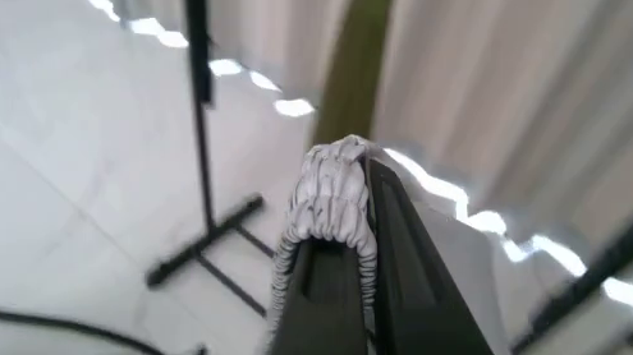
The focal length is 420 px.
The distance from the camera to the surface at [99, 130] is 139.0 centimeters.
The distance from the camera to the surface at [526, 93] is 108.9 centimeters.
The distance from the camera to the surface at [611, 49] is 92.0 centimeters.
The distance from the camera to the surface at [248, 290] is 103.7 centimeters.
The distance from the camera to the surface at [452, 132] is 129.3 centimeters.
